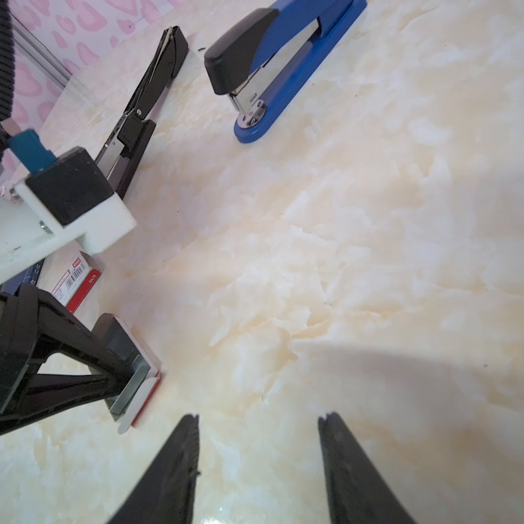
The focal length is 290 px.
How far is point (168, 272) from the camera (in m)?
0.240
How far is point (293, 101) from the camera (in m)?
0.250
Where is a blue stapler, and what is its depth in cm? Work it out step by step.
Position in the image: (261, 60)
Endpoints: (240, 21), (309, 76)
Size in the image = sqrt((309 - 240)^2 + (76 - 21)^2) = 88 px
True size: about 6.9 cm
Depth = focal length * true size / size in the image = 290 * 6.9 / 88 = 22.7 cm
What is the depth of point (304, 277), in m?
0.177
